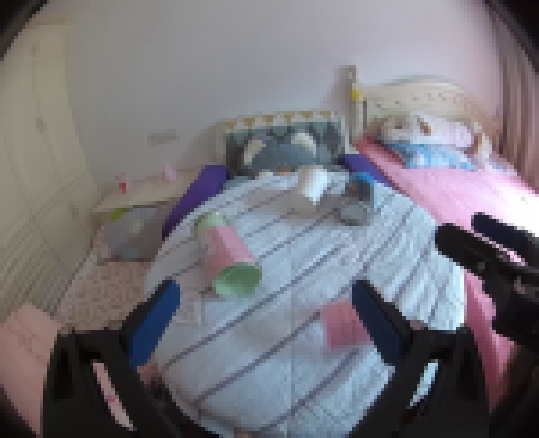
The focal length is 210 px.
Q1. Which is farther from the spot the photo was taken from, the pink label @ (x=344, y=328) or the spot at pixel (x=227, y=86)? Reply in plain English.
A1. The spot at pixel (x=227, y=86), it's more distant.

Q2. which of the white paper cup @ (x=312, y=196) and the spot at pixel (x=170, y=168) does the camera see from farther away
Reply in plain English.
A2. My answer is the spot at pixel (x=170, y=168).

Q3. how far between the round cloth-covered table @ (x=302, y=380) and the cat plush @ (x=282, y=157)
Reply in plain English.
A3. That's roughly 94.2 centimetres.

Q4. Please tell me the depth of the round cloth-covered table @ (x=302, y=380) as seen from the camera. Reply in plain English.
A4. That's 16.7 centimetres.

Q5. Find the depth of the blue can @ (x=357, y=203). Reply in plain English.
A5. Around 32.6 centimetres.

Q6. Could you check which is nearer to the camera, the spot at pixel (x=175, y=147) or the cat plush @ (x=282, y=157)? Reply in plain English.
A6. The closer one is the cat plush @ (x=282, y=157).

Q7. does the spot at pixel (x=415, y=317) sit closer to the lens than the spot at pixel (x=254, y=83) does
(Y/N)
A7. Y

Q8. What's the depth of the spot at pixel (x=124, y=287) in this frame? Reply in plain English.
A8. About 84.8 centimetres from the camera.

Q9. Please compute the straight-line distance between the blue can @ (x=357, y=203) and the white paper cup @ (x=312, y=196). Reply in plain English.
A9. Roughly 8.5 centimetres.

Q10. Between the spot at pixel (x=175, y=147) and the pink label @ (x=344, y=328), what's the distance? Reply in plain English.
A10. Somewhere around 150.8 centimetres.

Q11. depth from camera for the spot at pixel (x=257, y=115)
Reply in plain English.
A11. About 114.7 centimetres.

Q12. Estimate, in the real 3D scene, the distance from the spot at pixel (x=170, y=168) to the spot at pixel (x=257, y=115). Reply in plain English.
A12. About 68.4 centimetres apart.

